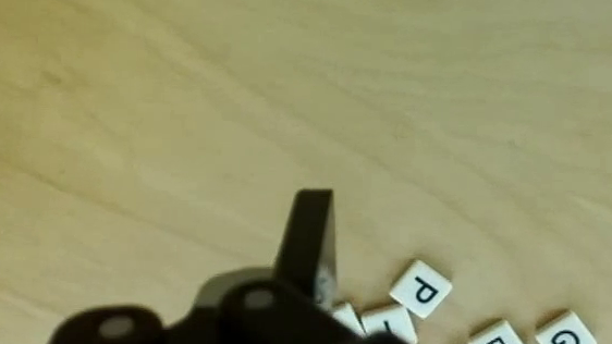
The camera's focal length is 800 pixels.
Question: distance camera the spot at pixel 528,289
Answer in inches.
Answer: 12.5 in.

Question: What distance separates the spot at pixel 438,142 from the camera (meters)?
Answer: 0.300 m.

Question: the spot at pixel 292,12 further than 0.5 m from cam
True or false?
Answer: False.

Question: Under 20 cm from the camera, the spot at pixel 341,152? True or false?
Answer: False.

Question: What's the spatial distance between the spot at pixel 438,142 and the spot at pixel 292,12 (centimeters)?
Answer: 7.3 cm.

